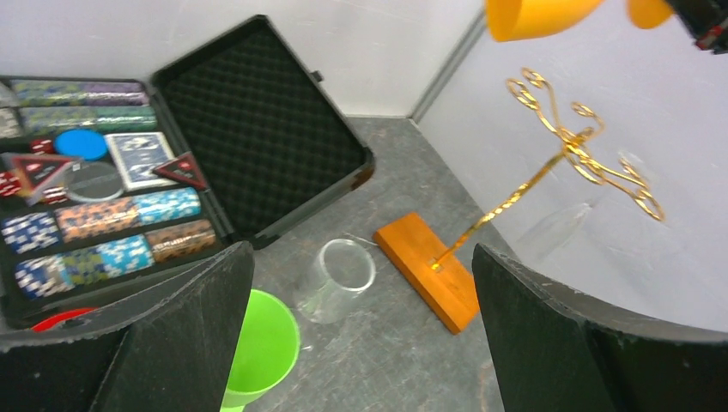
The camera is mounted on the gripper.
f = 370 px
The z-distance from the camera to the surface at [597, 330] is 70mm.
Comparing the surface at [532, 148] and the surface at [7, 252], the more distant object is the surface at [532, 148].
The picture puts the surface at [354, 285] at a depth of 381mm.
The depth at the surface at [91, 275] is 359mm.
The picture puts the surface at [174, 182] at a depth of 467mm.
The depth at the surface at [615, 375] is 65mm.
